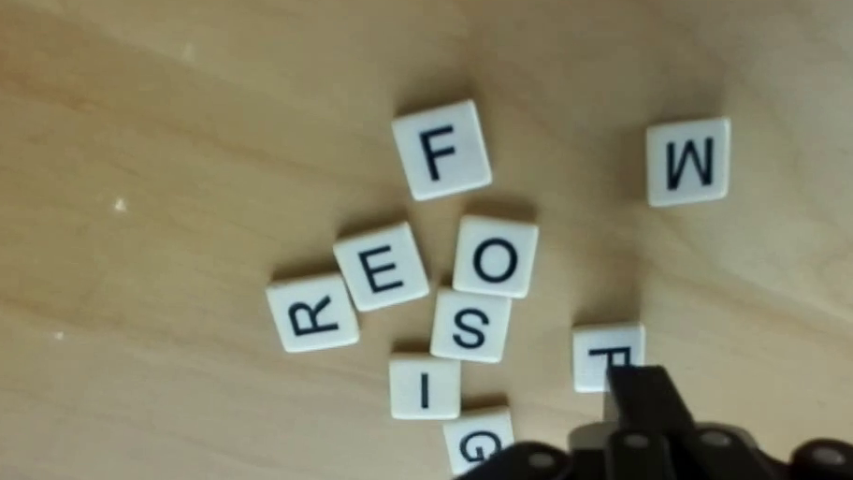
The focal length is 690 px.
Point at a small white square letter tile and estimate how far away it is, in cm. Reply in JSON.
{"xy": [377, 255], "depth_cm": 16.5}
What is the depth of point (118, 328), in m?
0.17
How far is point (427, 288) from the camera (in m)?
0.17
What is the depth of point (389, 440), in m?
0.19
